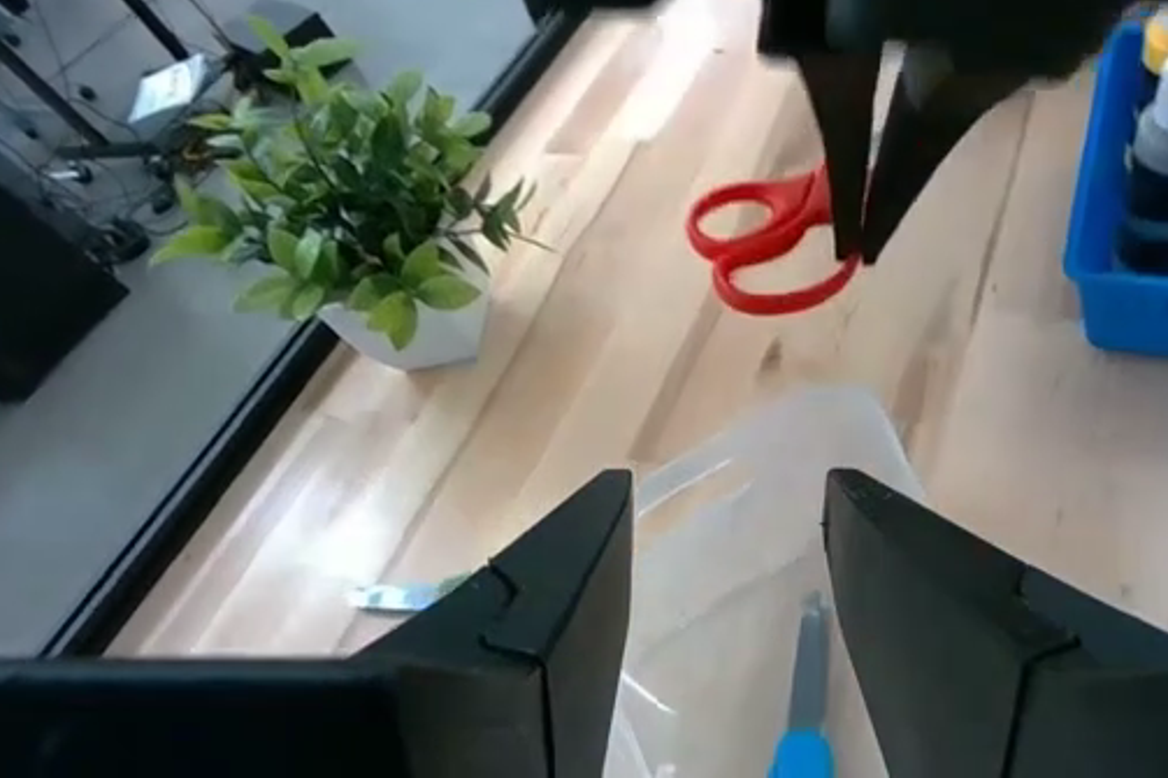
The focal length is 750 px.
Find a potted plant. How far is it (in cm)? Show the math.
Position in the image: (361, 217)
Opposite edges: (304, 320), (395, 79)
Apparent size = sqrt((395 - 304)^2 + (320 - 79)^2) = 258 px
Physical size: about 12.4 cm
Depth = focal length * physical size / apparent size = 750 * 12.4 / 258 = 36.0 cm
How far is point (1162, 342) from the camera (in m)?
0.281
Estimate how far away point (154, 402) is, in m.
2.031
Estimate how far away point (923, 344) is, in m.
0.335
